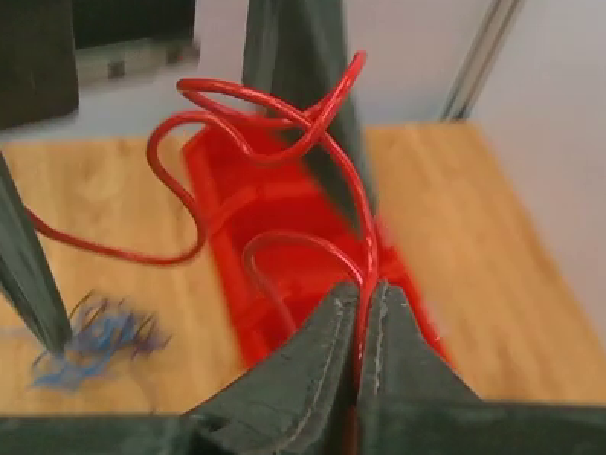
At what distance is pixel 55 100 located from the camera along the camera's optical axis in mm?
202

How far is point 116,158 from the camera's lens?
31.55 inches

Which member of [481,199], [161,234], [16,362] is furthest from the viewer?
[481,199]

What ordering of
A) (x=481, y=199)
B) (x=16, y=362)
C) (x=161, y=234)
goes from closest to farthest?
1. (x=16, y=362)
2. (x=161, y=234)
3. (x=481, y=199)

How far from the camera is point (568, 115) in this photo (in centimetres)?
77.0

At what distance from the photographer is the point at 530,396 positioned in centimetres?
69.1

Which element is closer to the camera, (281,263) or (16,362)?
(16,362)

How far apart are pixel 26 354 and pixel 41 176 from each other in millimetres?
220

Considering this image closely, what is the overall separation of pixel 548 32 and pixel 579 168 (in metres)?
0.18

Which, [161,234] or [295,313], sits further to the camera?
[161,234]

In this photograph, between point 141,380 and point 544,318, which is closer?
point 141,380

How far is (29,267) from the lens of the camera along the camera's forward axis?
14.7 cm

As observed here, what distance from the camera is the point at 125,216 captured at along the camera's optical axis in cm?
75.1

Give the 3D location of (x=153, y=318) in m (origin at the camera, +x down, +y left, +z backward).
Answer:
(0.090, 0.146, -0.674)

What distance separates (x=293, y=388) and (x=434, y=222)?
0.76m

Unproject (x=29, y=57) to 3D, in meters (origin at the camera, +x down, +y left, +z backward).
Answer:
(-0.047, 0.074, -0.189)

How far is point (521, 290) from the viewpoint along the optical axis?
78.1cm

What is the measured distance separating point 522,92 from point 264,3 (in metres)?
0.73

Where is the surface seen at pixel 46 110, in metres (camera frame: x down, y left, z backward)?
(-0.034, 0.074, -0.202)

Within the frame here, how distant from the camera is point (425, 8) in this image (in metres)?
0.83

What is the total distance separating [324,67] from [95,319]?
53.4 cm

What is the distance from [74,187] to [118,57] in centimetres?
58.2

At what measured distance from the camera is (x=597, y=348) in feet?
2.44
